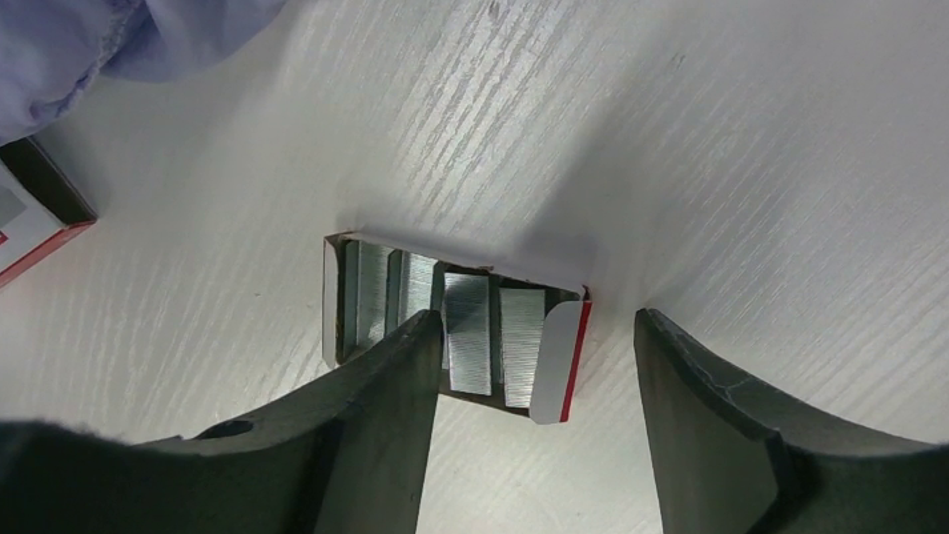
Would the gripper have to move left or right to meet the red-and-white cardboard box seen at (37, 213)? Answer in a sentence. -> Relative to the end effector, the red-and-white cardboard box seen at (37, 213) falls on the left.
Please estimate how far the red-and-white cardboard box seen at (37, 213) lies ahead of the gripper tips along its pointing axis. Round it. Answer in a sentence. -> Looking down the gripper's axis, the fingertips are behind the red-and-white cardboard box seen at (37, 213) by 0.03 m.
